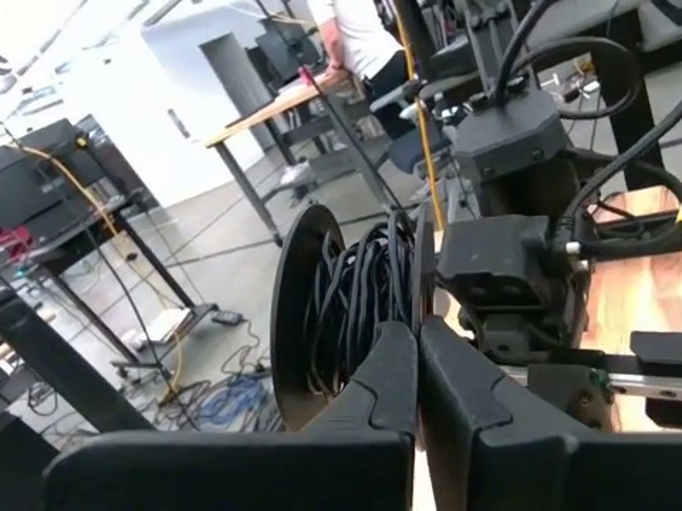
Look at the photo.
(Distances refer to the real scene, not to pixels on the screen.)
Quick check: how far is the point at [164, 392] from the point at [610, 85]?
=> About 2.66m apart.
What's the distance to the point at [101, 104] from the camera position?
=> I'd say 5.64m.
Quick one: depth of the point at [426, 40]?
=> I'd estimate 1.05m.
distance camera the point at [164, 392]
=> That's 2.72m.
Has the point at [502, 227] got more than 0.1m of space between it and the camera? Reply YES or NO.
=> YES
At what distance from the camera does the point at [610, 85] appear?
=> Roughly 0.89m from the viewpoint.
At what distance from the camera does the point at [66, 185] appear?
=> Its depth is about 2.56m.
